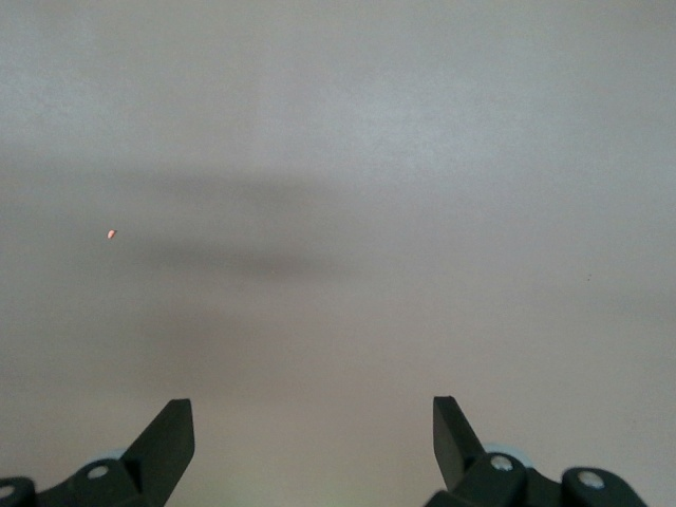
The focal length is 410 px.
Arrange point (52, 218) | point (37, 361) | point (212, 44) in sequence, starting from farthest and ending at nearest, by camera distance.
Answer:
point (37, 361) > point (52, 218) > point (212, 44)

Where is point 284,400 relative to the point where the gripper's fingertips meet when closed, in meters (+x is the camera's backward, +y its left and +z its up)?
(-0.435, 0.071, -0.154)

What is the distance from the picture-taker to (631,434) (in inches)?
24.12

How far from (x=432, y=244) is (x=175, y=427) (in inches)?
17.77

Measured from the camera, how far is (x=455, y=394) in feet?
1.958

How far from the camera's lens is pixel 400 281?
555mm

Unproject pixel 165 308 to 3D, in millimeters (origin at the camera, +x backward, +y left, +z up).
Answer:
(-565, 243, -75)

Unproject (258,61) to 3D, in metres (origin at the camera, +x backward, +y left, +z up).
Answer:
(-0.490, 0.099, 0.233)

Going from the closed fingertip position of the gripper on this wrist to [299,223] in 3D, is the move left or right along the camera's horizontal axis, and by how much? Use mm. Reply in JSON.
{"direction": "left", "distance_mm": 43}

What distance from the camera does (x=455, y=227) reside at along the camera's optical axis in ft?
1.764

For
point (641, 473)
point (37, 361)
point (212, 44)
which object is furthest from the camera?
point (641, 473)

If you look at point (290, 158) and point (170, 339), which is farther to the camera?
point (170, 339)

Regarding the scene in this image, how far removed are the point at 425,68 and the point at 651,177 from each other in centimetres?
32.5

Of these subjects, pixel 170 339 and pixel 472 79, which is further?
pixel 170 339

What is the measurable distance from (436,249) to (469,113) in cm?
17.6

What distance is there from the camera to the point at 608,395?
59.7cm

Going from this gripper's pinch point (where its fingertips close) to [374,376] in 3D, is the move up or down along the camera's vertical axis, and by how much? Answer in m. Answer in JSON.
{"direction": "down", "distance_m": 0.115}

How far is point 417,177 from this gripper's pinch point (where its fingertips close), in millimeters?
407

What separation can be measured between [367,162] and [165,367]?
0.405 m

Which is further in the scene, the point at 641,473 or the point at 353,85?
the point at 641,473

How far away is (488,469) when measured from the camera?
10.2cm

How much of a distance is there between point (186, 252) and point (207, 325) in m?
0.107

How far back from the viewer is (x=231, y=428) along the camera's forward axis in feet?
2.001

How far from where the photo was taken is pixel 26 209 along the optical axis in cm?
53.2

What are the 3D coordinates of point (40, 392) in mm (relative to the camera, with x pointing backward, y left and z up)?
(-597, 442, -202)

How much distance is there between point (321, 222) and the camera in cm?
53.6

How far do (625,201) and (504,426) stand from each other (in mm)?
360
